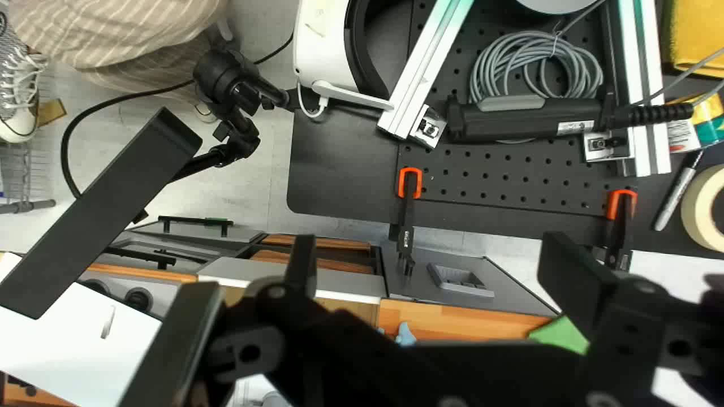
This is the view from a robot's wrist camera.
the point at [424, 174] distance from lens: 59.1 centimeters
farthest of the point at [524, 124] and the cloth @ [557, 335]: the cloth @ [557, 335]
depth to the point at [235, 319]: 11.1 centimeters
